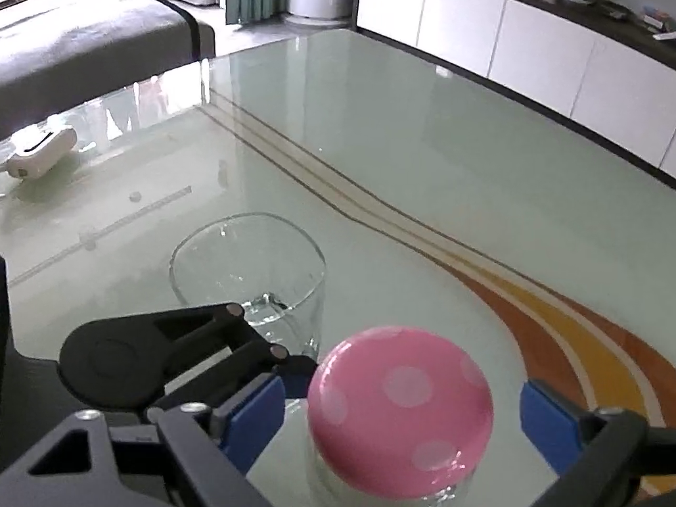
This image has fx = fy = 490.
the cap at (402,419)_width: 5.4 cm
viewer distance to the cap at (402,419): 13.2 cm
